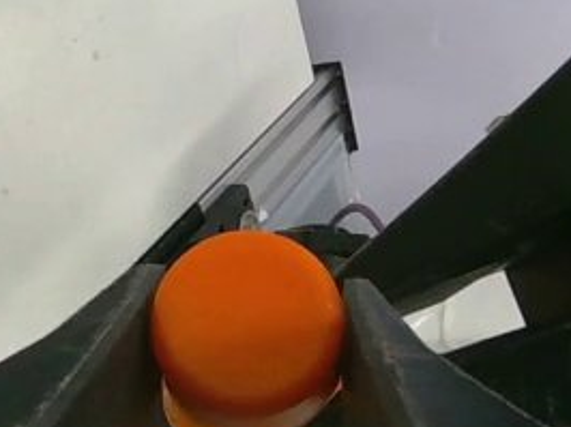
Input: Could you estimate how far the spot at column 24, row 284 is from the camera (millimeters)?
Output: 458 mm.
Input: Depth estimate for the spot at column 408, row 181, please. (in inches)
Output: 33.0 in.
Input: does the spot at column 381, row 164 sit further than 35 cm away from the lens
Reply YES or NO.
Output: YES.
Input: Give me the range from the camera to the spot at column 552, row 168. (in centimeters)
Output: 13.7 cm.
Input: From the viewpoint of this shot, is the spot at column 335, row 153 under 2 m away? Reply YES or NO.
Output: YES.
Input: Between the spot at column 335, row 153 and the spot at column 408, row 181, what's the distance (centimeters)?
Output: 8.3 cm.
